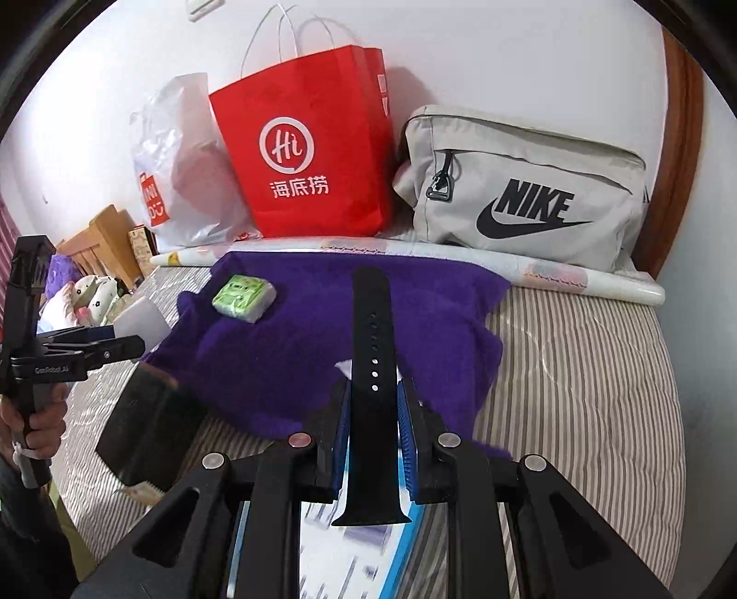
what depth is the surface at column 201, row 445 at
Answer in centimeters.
22.2 centimeters
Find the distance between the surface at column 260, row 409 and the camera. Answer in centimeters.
23.9 centimeters
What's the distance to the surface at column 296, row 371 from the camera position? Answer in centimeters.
26.6 centimeters
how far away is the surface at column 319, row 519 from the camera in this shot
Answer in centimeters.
12.9 centimeters
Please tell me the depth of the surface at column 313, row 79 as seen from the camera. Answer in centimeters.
24.1 centimeters
